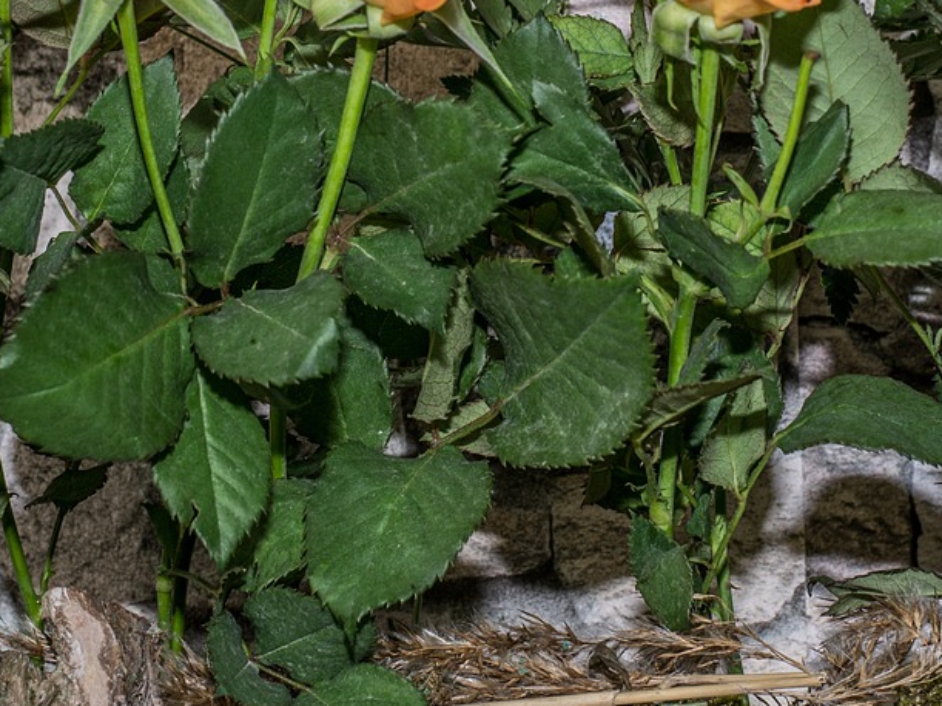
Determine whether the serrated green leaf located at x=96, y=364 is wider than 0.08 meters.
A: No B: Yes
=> A
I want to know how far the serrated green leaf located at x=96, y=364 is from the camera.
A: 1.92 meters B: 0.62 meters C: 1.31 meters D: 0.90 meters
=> B
